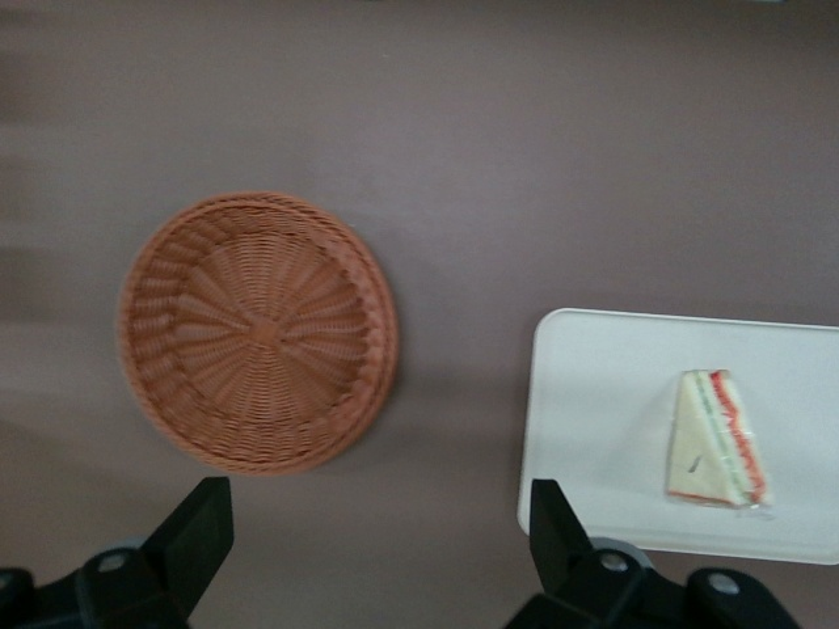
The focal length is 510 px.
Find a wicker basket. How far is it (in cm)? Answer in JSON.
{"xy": [257, 317], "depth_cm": 55.7}
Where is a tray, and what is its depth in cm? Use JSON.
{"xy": [607, 367], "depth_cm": 55.8}
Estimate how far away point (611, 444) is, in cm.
56.6
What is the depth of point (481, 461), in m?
0.575
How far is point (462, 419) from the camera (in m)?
0.571
